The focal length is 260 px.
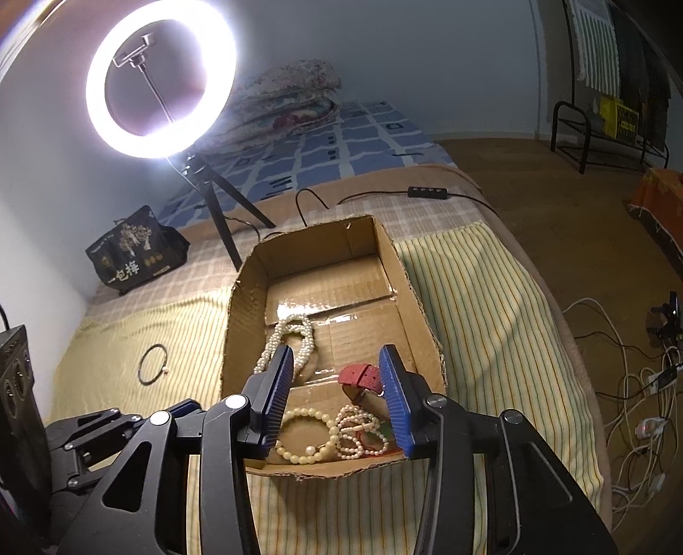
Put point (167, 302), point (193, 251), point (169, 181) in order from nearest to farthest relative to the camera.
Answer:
point (167, 302)
point (193, 251)
point (169, 181)

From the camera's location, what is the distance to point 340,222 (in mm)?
311

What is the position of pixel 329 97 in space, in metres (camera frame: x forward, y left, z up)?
(0.858, 0.027, 0.745)

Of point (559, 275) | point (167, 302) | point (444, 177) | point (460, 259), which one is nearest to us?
point (460, 259)

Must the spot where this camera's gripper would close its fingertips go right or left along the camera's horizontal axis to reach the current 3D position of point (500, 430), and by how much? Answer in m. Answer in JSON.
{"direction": "right", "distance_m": 0.050}

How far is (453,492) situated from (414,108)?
1.707m

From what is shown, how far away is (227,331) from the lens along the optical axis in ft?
0.779

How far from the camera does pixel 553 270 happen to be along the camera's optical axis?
0.621 m

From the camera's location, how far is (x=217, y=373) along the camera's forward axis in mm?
278

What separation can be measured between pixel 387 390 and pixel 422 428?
29 millimetres

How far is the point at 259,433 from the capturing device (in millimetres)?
67

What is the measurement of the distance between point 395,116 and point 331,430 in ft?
3.641

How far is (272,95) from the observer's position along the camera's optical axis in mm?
815

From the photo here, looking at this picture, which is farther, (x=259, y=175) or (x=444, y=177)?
(x=259, y=175)

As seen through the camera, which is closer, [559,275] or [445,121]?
[559,275]

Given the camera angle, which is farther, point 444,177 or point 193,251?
point 193,251

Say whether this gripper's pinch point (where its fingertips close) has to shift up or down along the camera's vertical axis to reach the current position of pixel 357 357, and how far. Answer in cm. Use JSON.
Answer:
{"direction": "down", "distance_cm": 3.6}

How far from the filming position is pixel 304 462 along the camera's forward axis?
0.187 m

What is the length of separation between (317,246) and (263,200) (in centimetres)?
29.1

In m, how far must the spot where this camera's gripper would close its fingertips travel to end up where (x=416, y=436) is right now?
0.067

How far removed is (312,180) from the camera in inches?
23.36

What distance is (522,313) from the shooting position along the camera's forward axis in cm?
22.7

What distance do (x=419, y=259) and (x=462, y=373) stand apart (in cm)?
15.4

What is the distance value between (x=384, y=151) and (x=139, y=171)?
89.3 centimetres

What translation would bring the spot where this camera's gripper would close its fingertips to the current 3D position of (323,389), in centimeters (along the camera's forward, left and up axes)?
(10.6, 1.3, -6.3)

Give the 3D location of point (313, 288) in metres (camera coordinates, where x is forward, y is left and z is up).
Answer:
(0.324, 0.028, -0.006)

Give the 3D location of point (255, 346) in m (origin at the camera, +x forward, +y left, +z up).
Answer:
(0.270, 0.087, -0.068)
